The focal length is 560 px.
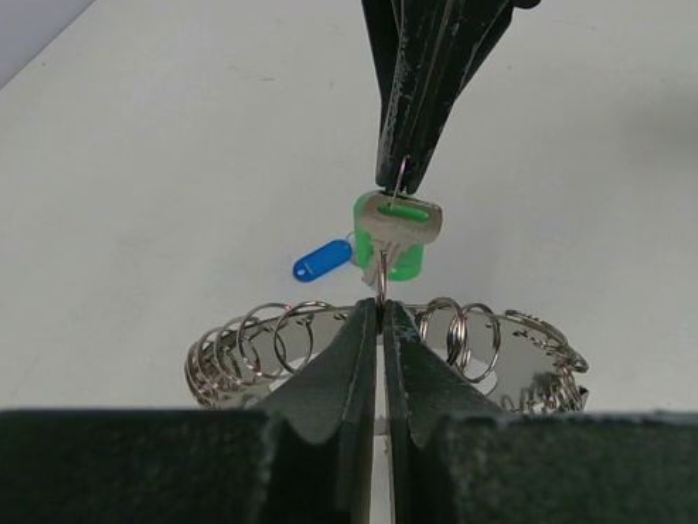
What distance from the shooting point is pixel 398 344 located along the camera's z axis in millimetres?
109

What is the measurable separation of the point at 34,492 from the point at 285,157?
1.573 feet

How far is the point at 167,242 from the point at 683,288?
15.46 inches

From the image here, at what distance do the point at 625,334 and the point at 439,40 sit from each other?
29.6 cm

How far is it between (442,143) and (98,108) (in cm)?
35.4

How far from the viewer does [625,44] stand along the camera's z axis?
1.718ft

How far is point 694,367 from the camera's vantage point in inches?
13.43

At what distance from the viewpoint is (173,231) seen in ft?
1.532

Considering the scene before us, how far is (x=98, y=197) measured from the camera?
1.648ft

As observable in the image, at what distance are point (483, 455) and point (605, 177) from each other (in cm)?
45.8

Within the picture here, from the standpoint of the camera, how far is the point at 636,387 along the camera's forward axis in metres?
0.340

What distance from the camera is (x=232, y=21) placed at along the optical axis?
24.89 inches

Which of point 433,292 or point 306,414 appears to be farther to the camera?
point 433,292

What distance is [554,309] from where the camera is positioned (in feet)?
1.240

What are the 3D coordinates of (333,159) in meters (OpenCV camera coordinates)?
(-0.013, -0.090, 0.489)

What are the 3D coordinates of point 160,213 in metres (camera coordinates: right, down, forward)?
(-0.160, -0.042, 0.482)

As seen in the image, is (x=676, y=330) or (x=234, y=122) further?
(x=234, y=122)

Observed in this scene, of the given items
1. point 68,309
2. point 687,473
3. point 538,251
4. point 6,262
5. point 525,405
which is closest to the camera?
point 687,473

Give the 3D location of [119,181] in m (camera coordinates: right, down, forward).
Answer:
(-0.206, -0.072, 0.510)

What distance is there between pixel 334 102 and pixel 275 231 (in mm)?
158

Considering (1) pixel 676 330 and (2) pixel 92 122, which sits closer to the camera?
(1) pixel 676 330

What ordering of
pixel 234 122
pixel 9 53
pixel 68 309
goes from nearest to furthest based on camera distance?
pixel 68 309 < pixel 234 122 < pixel 9 53

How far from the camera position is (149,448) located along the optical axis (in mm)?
33
